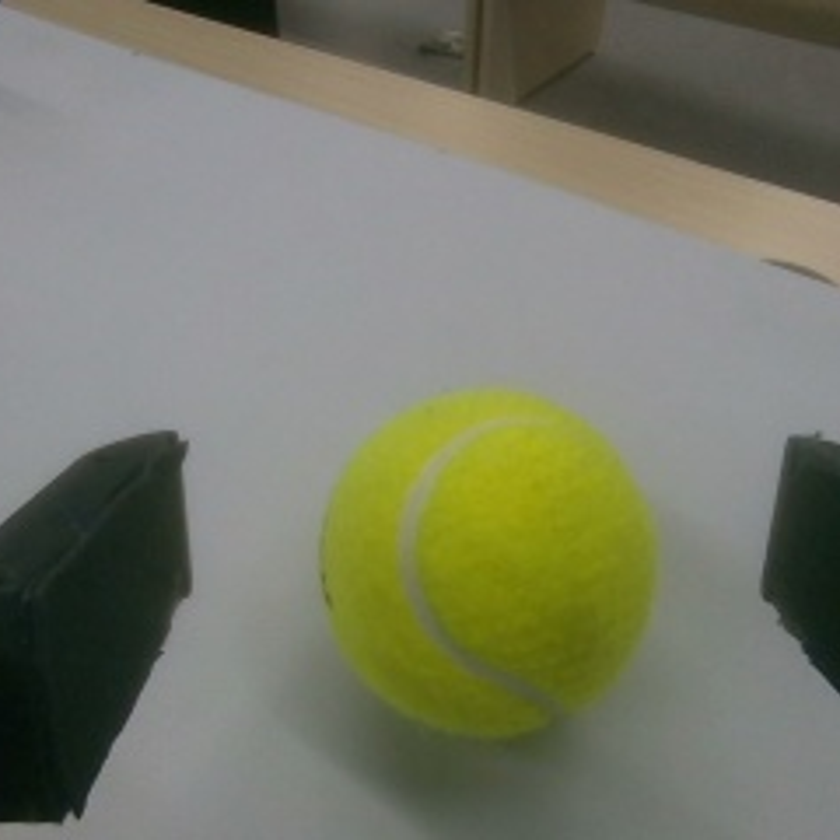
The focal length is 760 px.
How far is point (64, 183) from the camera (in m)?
0.316
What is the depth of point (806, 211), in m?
0.343
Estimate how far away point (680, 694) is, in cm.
17.0
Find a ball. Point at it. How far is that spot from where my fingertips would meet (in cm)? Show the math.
Where the fingertips would meet: at (467, 478), depth ≈ 11.2 cm
Ball: at (491, 561), depth ≈ 12.3 cm
Ahead = object depth - fingertip depth = 12.3 - 11.2 = 1.1 cm
Right of the fingertips ≈ 0.5 cm
Down from the fingertips ≈ 1.4 cm
Distance = √(ahead² + right² + down²) = √(1.1² + 0.5² + 1.4²) = 1.8 cm
